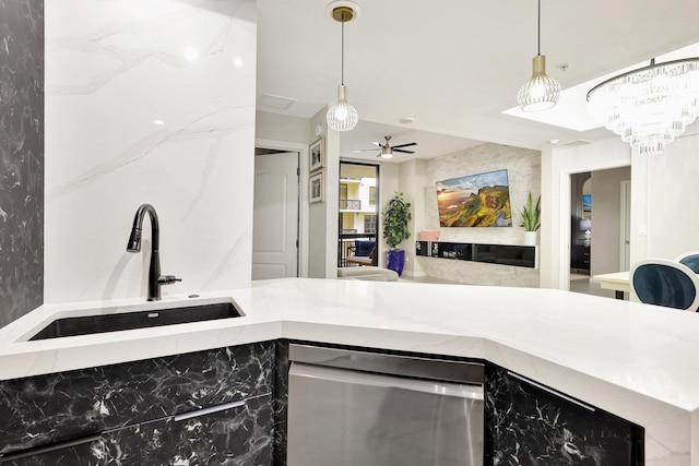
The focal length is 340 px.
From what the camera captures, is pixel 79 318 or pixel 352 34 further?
pixel 352 34

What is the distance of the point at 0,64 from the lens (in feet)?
3.31

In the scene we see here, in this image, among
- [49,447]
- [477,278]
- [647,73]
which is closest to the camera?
[49,447]

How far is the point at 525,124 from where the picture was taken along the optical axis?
4.50m

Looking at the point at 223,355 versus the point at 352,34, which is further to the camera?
the point at 352,34

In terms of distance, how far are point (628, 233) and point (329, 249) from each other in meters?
6.36

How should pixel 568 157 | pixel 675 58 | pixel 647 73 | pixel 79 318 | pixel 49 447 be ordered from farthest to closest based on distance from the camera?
pixel 568 157
pixel 675 58
pixel 647 73
pixel 79 318
pixel 49 447

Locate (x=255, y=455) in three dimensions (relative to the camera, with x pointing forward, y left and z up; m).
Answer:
(1.05, 0.29, -0.68)

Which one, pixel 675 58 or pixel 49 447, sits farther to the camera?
pixel 675 58

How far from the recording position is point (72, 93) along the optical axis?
1382 millimetres

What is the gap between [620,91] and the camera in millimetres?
2568

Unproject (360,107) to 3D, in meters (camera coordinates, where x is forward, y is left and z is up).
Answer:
(4.03, -0.13, 1.48)

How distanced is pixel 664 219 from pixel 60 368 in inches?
233

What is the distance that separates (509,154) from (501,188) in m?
0.64

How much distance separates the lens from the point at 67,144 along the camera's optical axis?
138 cm

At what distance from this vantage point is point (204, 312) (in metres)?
1.48

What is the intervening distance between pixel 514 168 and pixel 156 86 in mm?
6264

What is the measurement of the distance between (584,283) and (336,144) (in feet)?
22.4

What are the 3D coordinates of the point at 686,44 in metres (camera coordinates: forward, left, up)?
(2.66, -2.61, 1.47)

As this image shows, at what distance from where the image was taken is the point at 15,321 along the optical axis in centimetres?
108

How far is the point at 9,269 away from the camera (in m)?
1.05

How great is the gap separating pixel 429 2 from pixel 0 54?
2.16 metres

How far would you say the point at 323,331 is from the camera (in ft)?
3.43
